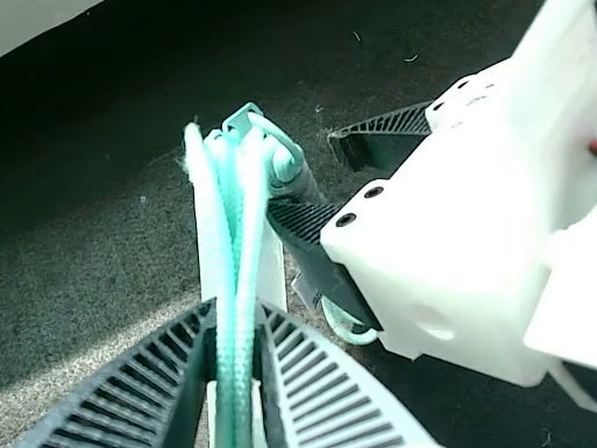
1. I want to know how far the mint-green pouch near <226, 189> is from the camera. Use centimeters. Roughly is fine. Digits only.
14
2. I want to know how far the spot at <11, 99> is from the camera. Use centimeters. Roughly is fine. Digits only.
35
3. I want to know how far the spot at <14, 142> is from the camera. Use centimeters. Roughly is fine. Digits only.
34
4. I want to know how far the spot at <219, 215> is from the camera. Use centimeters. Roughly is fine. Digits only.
13
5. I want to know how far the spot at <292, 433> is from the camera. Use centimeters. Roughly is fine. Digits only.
9
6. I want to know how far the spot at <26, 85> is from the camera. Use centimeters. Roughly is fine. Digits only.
36
